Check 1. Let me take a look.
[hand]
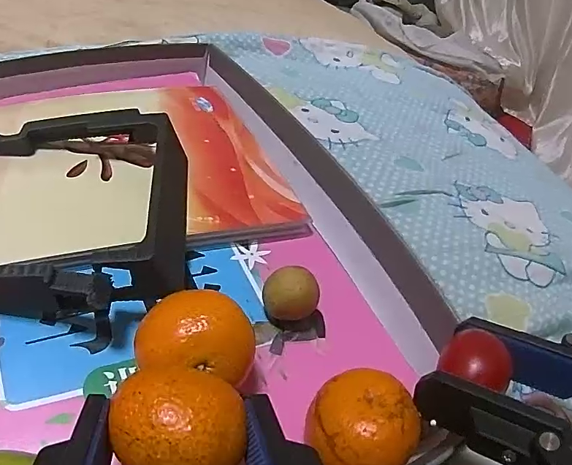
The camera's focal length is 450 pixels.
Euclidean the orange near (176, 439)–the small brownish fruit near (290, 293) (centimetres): 9
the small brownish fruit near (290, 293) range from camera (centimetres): 18
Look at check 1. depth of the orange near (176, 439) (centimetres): 9
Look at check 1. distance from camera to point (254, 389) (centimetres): 16
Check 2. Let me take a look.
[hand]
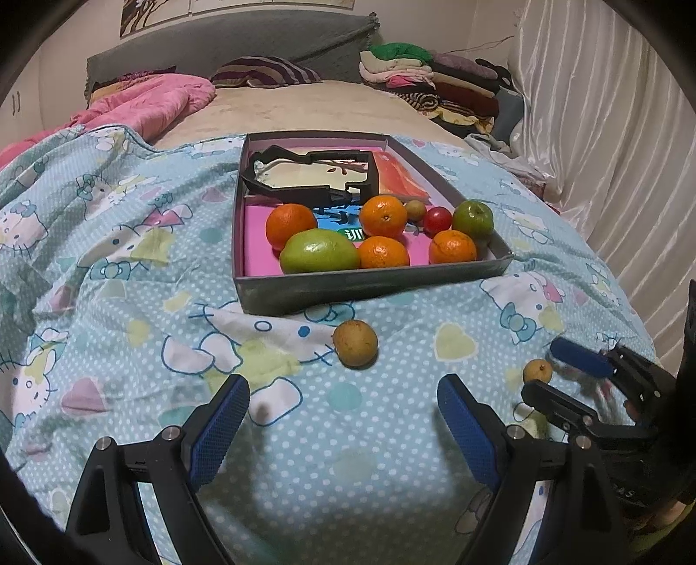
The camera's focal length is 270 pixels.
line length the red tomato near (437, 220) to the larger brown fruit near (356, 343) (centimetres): 16
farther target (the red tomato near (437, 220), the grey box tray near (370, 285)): red tomato
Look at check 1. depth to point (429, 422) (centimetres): 15
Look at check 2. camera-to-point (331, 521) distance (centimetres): 9
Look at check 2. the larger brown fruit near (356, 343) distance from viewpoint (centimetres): 15
